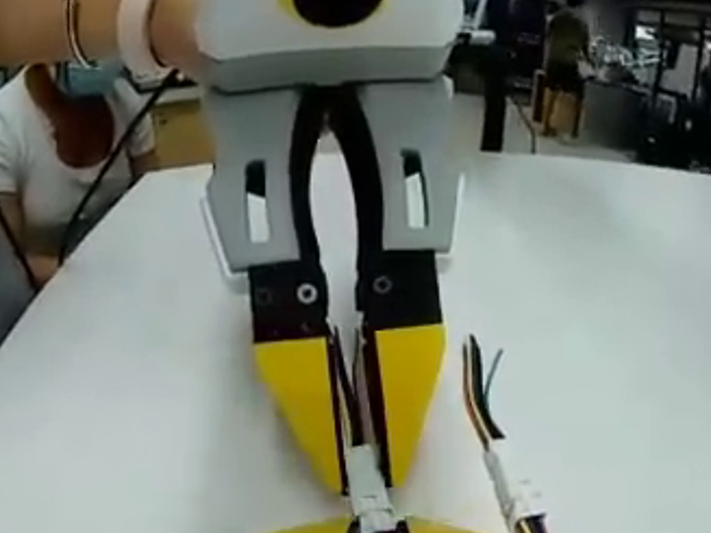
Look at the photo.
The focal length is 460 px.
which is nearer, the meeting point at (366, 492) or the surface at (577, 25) The meeting point at (366, 492)
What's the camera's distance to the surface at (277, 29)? Approx. 9.7cm
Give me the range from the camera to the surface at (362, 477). Approx. 12.8cm
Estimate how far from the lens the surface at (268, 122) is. Approx. 13.3cm
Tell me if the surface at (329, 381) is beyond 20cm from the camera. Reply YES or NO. NO
